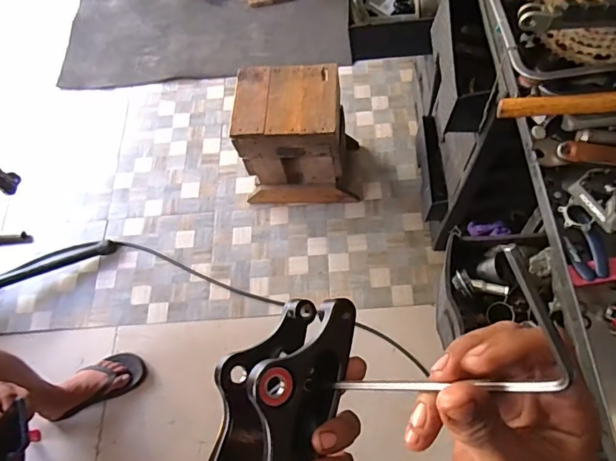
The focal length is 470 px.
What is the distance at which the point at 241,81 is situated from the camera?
139.6 centimetres

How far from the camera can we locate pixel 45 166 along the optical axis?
1870 millimetres

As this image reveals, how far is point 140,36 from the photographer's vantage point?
204.7 centimetres

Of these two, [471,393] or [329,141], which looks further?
[329,141]

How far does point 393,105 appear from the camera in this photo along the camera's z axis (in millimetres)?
1815

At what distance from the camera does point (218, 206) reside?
1.71 meters

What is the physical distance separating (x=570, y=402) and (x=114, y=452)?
1.47 metres

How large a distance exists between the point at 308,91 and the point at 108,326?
98.7 cm

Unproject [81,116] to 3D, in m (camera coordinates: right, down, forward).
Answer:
(-0.902, -0.457, 1.953)

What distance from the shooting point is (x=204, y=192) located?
1.74 metres

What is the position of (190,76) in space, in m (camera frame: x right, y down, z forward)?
(-0.484, -0.638, 2.002)

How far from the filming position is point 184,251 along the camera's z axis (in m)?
1.65

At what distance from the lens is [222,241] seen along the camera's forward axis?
164.1 centimetres

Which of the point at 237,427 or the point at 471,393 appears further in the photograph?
the point at 237,427

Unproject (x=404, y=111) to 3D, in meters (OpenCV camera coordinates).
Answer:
(0.374, -0.460, 1.800)

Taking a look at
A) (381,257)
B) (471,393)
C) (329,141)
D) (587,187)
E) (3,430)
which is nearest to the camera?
(471,393)

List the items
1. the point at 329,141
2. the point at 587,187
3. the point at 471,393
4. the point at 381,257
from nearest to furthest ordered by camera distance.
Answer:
the point at 471,393, the point at 587,187, the point at 329,141, the point at 381,257

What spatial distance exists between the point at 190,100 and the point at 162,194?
0.42 m

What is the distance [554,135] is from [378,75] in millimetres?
1294

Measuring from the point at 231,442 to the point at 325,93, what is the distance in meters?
1.17

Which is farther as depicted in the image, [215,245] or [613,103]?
[215,245]

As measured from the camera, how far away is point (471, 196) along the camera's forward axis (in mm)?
1174

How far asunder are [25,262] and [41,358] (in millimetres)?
375
